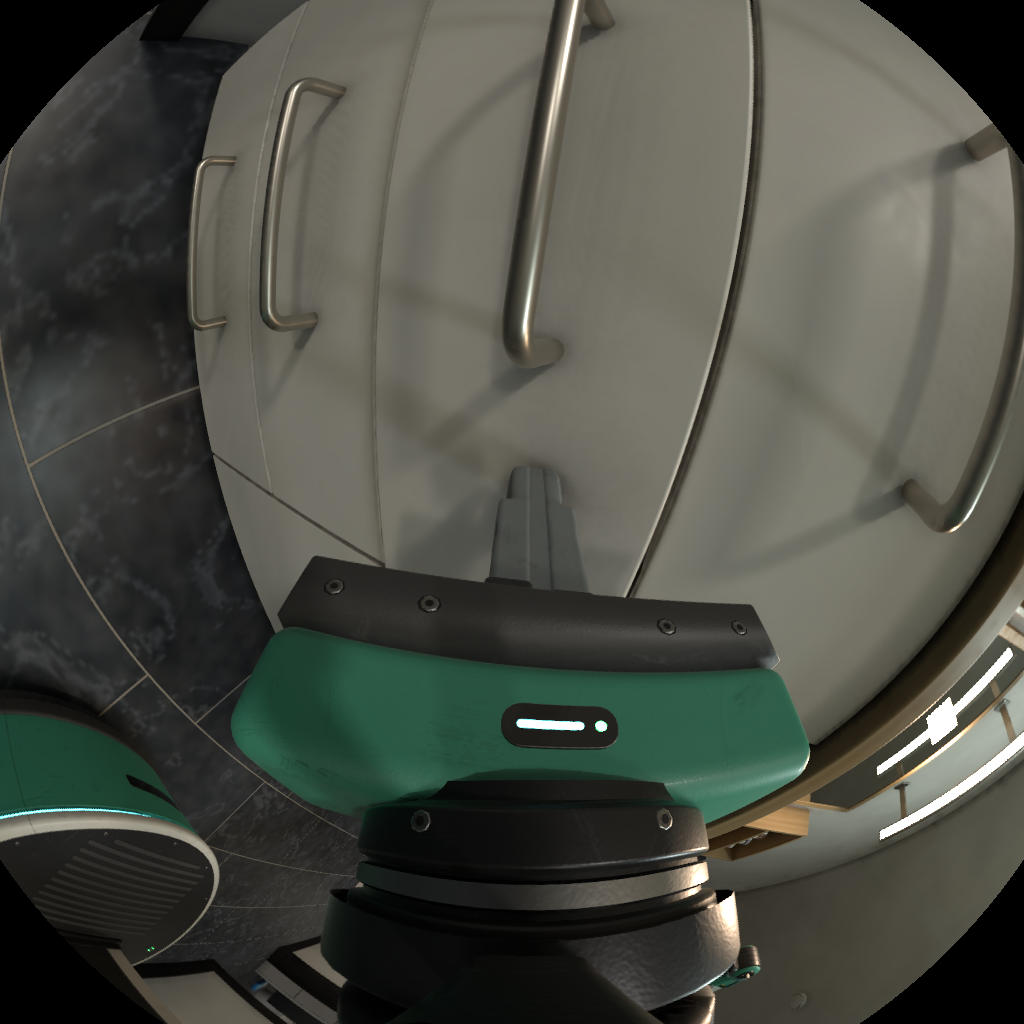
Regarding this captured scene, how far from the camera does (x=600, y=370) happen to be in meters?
0.131

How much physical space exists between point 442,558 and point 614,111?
0.241m

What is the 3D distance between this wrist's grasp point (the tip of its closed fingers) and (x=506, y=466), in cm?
1.6

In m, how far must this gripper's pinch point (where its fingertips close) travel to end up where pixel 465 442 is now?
0.040

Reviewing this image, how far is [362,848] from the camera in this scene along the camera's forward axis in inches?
1.46

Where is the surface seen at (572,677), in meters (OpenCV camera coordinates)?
(0.011, 0.029, 0.061)

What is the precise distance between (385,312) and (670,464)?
5.96 inches

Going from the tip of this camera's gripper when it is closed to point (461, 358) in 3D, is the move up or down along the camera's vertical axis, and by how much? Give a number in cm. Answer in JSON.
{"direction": "up", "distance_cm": 5.7}

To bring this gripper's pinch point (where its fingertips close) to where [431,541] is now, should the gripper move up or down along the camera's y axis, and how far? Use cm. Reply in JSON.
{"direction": "down", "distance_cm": 2.9}

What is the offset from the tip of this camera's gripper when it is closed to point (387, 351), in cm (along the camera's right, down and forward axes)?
(-7.3, -7.1, 0.7)

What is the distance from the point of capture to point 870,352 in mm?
79

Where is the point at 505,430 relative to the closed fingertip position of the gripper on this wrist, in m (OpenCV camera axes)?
(-0.012, -0.025, -0.002)

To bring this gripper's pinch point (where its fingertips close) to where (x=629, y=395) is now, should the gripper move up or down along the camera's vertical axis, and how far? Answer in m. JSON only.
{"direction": "up", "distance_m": 0.033}

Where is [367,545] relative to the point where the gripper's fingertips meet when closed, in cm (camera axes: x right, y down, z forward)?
(-11.6, 3.6, 9.8)

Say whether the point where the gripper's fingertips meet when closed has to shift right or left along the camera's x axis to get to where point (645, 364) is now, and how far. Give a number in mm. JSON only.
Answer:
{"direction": "right", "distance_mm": 40}

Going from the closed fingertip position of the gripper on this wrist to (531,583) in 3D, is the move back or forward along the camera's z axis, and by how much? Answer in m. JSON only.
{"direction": "back", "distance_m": 0.065}

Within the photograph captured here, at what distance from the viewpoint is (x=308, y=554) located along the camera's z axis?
32.5 cm

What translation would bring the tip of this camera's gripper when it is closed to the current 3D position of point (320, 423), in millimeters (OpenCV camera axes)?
(-140, -50, 64)

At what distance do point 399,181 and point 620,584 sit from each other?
0.736 feet

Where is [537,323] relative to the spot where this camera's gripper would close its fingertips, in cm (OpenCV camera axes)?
(0.1, -6.3, -3.1)
